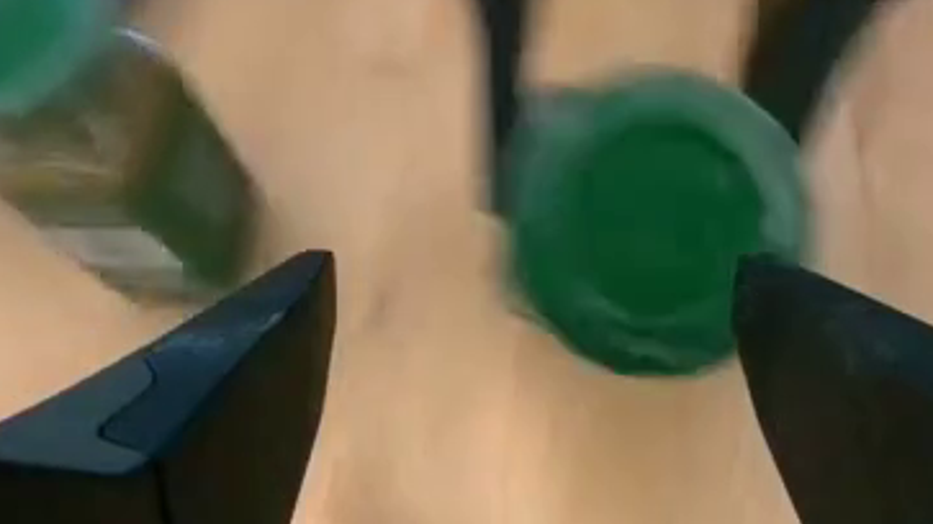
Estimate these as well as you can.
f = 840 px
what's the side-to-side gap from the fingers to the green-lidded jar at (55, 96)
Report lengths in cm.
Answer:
9.2 centimeters left.
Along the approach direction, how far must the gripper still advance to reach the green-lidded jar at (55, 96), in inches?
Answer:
2.9 inches.
